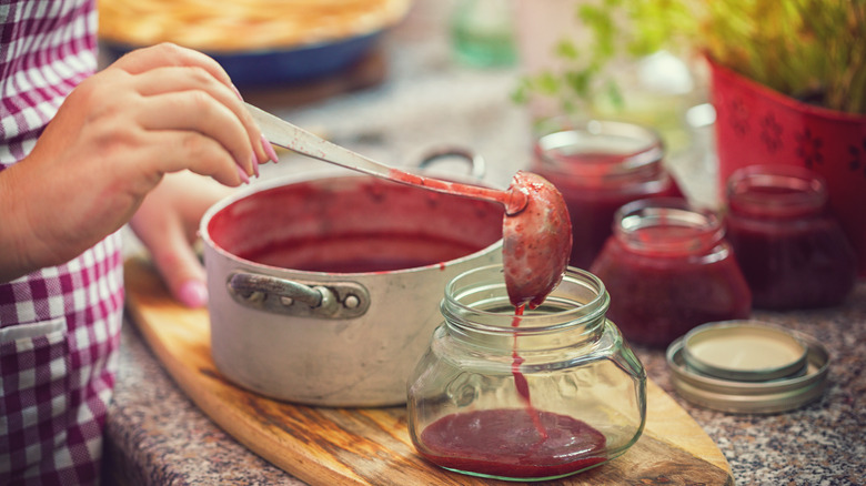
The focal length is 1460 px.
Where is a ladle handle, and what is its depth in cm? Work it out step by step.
Location: (369, 165)
Edges: (247, 108), (522, 210)
Apparent span = sqrt((522 - 247)^2 + (210 - 108)^2) = 293 px
True span: about 14.1 cm
Distance = focal length * true span / apparent span = 1460 * 14.1 / 293 = 70.3 cm
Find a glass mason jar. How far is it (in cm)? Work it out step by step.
Location: (525, 383)
Edges: (410, 387), (645, 376)
Apparent span = sqrt((645 - 410)^2 + (387 - 376)^2) = 235 px
True span: about 11.8 cm
Distance = focal length * true span / apparent span = 1460 * 11.8 / 235 = 73.3 cm
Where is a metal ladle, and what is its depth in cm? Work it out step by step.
Location: (520, 201)
Edges: (247, 108), (569, 254)
Apparent span = sqrt((569 - 247)^2 + (254 - 108)^2) = 354 px
True span: about 17.4 cm
Distance = focal length * true span / apparent span = 1460 * 17.4 / 354 = 71.8 cm
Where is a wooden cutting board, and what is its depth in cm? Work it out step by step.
Location: (379, 428)
Edges: (134, 322), (729, 482)
Apparent span = sqrt((729 - 134)^2 + (482 - 322)^2) = 616 px
True span: about 32.9 cm
Distance = focal length * true span / apparent span = 1460 * 32.9 / 616 = 78.0 cm
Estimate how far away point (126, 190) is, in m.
0.67
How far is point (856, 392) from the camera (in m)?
0.83
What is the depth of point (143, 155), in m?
0.66
